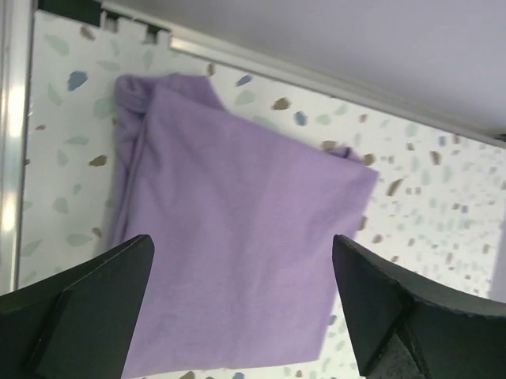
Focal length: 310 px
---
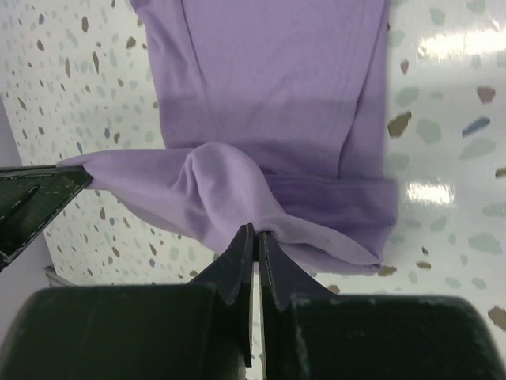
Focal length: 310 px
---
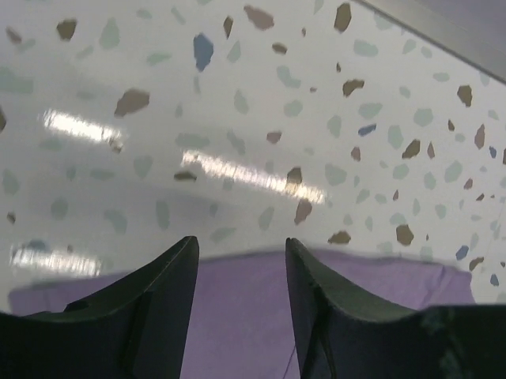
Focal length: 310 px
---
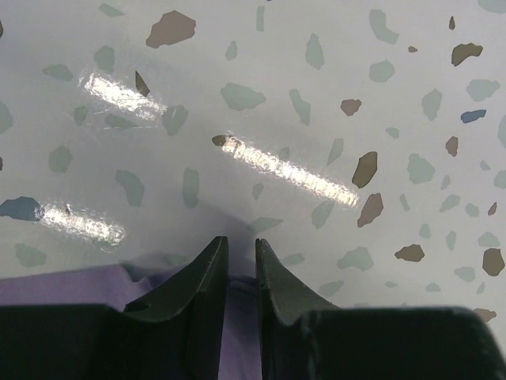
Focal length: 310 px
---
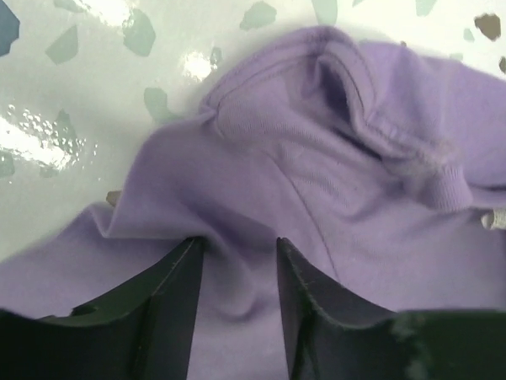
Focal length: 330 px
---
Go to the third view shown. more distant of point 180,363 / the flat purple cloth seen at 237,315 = flat purple cloth seen at 237,315
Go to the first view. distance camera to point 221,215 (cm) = 25.3
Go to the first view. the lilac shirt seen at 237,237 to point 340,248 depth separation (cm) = 12.9
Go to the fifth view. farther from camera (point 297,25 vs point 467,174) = point 467,174
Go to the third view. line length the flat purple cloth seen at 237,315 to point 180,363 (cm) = 11.4
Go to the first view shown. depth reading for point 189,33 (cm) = 24.7
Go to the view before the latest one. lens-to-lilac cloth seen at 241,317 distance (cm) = 16.4
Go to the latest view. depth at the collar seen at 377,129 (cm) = 12.5
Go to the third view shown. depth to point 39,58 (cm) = 16.5
